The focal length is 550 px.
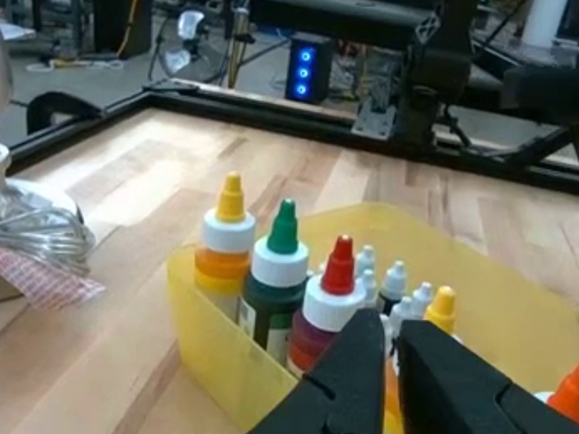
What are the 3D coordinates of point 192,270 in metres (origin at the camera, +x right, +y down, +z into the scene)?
(-0.058, 0.033, 0.339)

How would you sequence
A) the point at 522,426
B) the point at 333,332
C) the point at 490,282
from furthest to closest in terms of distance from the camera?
the point at 490,282
the point at 333,332
the point at 522,426

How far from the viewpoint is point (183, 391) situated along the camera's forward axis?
35.3 cm

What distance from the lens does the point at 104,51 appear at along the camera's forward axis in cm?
429.6

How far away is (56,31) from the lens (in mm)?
4325

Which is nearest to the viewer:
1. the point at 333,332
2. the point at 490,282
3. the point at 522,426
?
the point at 522,426

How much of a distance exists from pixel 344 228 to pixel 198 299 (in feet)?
0.518

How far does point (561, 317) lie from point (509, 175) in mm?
548

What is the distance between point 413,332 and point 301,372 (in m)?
0.188

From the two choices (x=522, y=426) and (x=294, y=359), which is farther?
(x=294, y=359)

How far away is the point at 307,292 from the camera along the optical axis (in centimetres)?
25.7

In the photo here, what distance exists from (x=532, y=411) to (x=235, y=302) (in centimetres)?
27.0

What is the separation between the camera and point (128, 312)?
1.379 ft

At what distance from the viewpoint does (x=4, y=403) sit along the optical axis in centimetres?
32.7

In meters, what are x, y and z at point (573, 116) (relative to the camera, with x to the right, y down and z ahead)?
(0.179, -0.064, 0.328)

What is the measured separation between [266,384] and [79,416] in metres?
0.128

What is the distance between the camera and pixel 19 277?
1.179 feet

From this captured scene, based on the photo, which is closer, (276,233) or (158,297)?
(276,233)

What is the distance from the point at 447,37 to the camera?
2.097ft

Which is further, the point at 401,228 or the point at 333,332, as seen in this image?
the point at 401,228

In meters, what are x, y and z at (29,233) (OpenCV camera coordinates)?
(-0.173, 0.012, 0.382)

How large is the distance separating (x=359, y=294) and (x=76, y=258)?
222mm

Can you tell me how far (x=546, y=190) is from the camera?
799 mm
